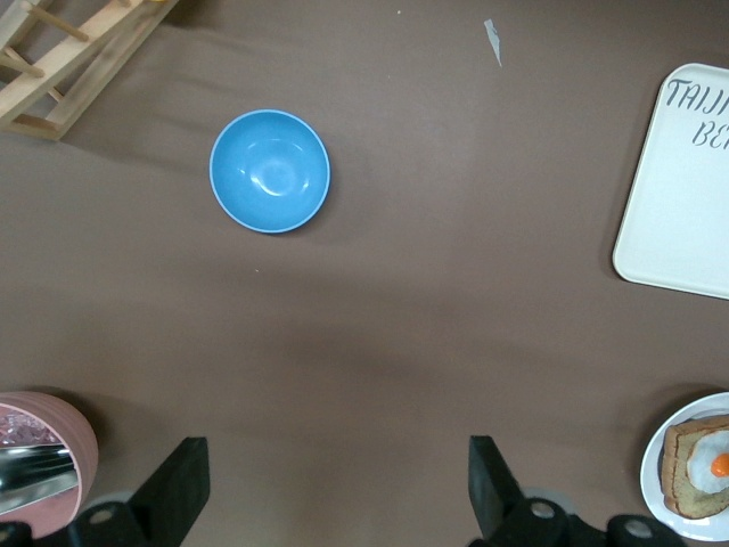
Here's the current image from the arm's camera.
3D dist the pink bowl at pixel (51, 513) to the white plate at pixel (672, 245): 0.87 meters
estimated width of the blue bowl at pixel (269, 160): 0.14 meters
